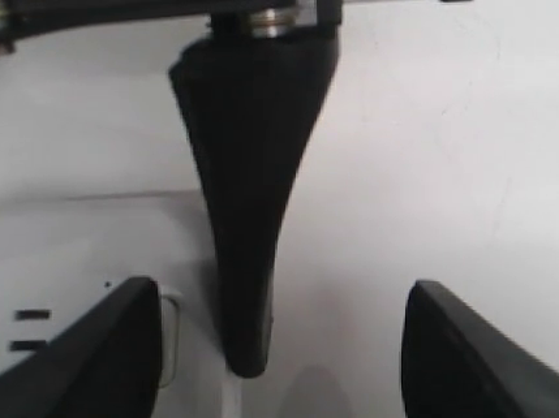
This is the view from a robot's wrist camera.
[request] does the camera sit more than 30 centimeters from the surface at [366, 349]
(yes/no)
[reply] no
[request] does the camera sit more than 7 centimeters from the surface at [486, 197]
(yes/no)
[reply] yes
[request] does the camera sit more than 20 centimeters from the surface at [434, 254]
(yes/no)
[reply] no
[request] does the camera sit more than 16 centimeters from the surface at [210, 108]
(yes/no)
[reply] no
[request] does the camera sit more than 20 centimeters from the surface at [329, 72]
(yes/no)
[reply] no
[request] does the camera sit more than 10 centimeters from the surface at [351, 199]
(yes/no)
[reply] yes
